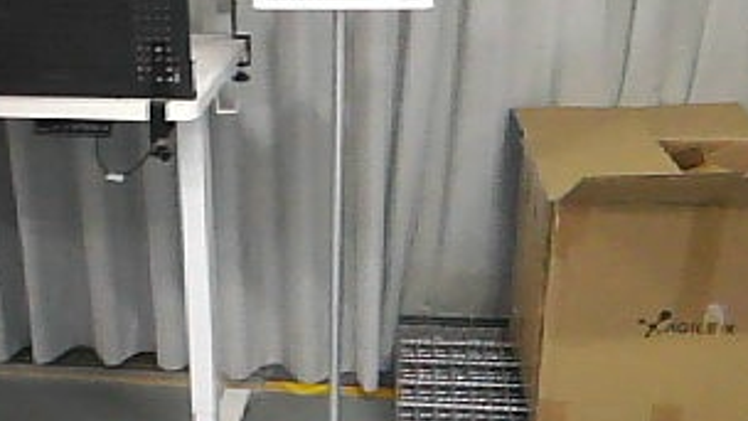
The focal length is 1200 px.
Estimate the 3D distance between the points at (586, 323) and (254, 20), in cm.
97.5
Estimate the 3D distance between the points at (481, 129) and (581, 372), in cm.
71.4
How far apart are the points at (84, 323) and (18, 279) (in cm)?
18.8
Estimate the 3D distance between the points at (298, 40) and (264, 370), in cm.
76.6
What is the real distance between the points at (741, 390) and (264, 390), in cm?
108.8
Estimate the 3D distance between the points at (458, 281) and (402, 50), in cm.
58.1
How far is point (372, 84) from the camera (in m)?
2.51
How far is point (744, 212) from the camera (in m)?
2.05
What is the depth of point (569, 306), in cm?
211.9
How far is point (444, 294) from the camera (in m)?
2.91
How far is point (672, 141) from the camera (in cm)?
242.4
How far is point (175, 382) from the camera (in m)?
2.86
